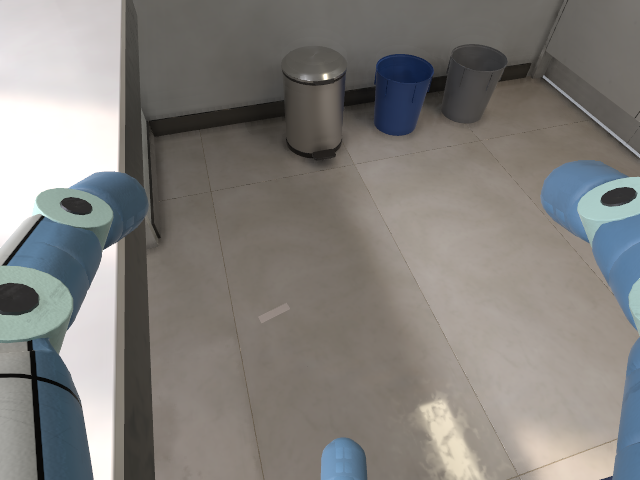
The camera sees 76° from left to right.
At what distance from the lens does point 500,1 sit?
5.953ft

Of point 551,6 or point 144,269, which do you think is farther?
point 551,6

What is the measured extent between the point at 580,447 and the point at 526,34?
1831mm

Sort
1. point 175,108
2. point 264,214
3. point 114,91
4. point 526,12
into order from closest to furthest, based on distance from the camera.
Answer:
point 114,91 < point 264,214 < point 175,108 < point 526,12

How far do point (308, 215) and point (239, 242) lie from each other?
0.28m

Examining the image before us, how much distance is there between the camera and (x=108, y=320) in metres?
0.34

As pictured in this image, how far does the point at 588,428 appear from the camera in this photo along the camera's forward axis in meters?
1.07

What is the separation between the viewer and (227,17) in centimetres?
154.1

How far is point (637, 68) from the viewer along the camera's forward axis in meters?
1.64

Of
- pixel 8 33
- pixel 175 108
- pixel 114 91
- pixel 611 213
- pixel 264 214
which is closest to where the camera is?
pixel 611 213

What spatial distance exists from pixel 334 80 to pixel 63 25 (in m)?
0.97

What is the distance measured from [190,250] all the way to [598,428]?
131.7 cm

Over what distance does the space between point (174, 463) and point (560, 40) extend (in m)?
2.34

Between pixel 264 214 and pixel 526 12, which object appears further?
pixel 526 12

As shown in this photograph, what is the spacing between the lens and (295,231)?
1.48 metres

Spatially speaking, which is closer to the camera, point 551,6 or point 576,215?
point 576,215

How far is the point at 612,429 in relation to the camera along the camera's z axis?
1070mm

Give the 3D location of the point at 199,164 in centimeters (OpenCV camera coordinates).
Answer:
(-50.4, -31.6, 170.6)

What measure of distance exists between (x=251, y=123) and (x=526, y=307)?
136.9 cm

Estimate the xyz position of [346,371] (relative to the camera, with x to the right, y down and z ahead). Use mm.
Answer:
(75, 374, 1158)

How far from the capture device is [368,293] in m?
1.32

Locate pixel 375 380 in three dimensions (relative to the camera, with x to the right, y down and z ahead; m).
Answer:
(0.156, 0.394, 1.143)

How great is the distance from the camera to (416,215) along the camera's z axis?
1541 millimetres
